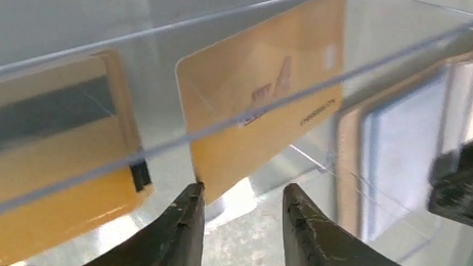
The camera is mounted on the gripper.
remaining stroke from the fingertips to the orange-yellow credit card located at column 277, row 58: 2.0 inches
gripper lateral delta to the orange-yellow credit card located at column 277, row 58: 0.5 inches right
